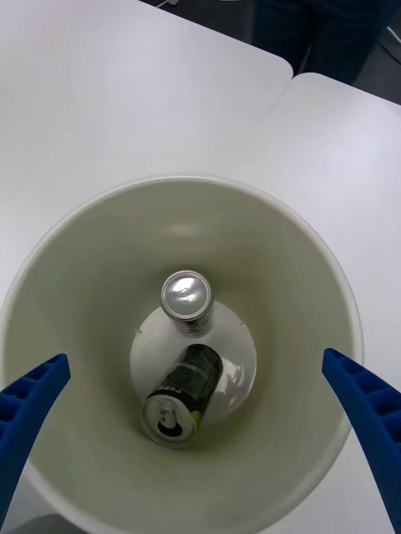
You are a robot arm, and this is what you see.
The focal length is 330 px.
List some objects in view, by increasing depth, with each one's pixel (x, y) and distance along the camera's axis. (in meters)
- white bucket: [83, 293], 0.259 m
- silver can: [172, 415], 0.280 m
- silver can: [186, 296], 0.312 m

